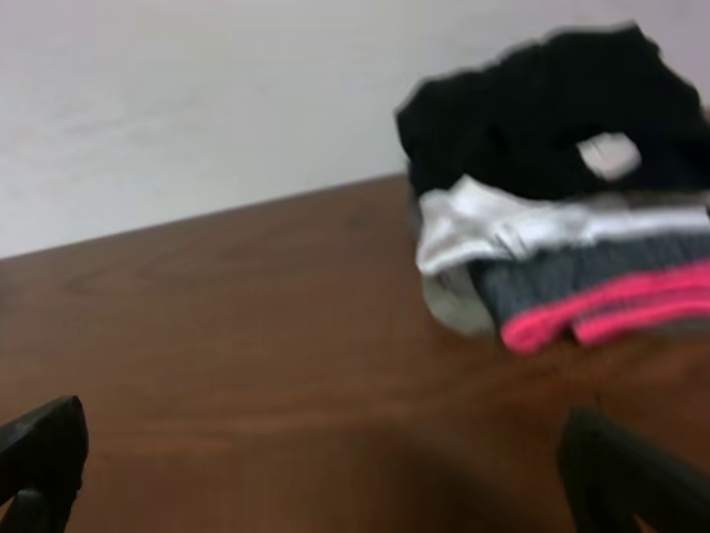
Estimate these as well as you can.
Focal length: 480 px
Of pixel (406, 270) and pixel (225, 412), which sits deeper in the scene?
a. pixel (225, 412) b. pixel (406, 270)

b

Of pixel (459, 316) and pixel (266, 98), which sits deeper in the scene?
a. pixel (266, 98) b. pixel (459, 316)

a

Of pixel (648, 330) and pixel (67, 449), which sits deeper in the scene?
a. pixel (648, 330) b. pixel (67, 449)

a

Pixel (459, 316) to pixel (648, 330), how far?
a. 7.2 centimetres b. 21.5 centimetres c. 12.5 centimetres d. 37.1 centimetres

c

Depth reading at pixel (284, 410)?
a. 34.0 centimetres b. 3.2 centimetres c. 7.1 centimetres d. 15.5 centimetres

a

